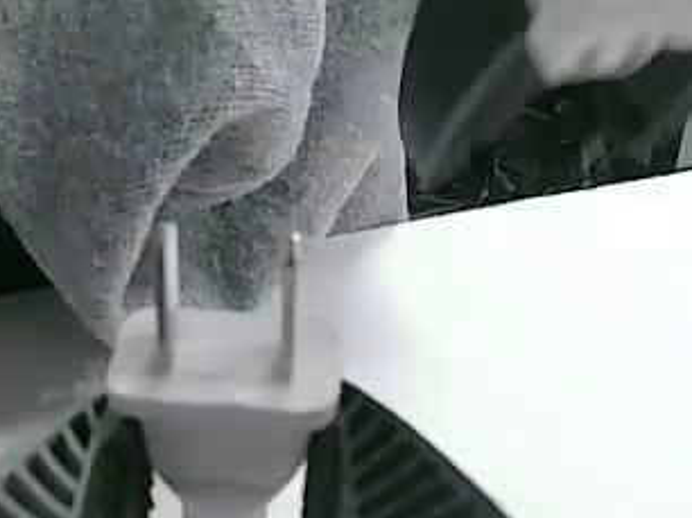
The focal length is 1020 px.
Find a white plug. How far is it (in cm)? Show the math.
Position in the image: (231, 392)
Endpoints: (114, 360), (310, 435)
Size in pixels = √((310 - 114)² + (435 - 360)²) = 210 px
Physical size ≈ 2.5 cm
Depth = focal length × physical size / size in pixels = 1020 × 2.5 / 210 = 12.1 cm
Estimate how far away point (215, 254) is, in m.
0.438
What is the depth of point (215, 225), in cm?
44.3
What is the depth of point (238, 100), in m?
0.357
